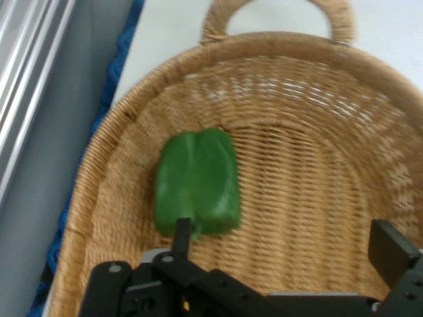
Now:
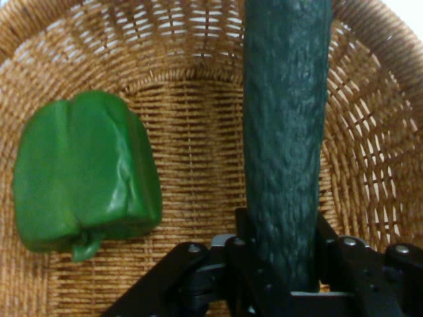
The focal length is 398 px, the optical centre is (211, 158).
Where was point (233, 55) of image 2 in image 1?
[310, 113]
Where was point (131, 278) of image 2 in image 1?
[209, 263]
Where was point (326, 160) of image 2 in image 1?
[367, 203]
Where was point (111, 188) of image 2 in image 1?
[219, 198]
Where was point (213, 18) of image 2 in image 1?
[299, 85]
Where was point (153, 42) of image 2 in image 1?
[251, 95]
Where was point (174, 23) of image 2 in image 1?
[270, 84]
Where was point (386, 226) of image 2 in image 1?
hidden
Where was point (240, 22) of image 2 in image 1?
[319, 93]
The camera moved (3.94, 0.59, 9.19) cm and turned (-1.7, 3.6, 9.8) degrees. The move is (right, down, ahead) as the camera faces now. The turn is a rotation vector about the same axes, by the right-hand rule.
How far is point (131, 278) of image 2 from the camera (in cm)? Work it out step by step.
Match in image 1: (209, 263)
Lens distortion: small
With the camera's turn undone = (209, 263) rotated by (1.7, -3.6, -9.8) degrees = (201, 252)
Disparity in x = 201 - 131 = 70 px
Pixels from centre = 201 - 211 = -10 px
Depth = (focal length * move right - pixels from centre * move ahead) / disparity = (398 * 3.94 - (-10) * 9.19) / 70 = (1568.12 - (-91.9)) / 70 = 1660.02 / 70 = 23.7 cm
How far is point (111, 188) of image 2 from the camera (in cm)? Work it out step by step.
Match in image 1: (219, 198)
Lens distortion: small
With the camera's turn undone = (219, 198) rotated by (1.7, -3.6, -9.8) degrees = (200, 186)
Disparity in x = 200 - 111 = 89 px
Pixels from centre = 200 - 211 = -11 px
Depth = (focal length * move right - pixels from centre * move ahead) / disparity = (398 * 3.94 - (-11) * 9.19) / 89 = (1568.12 - (-101.09)) / 89 = 1669.21 / 89 = 18.8 cm
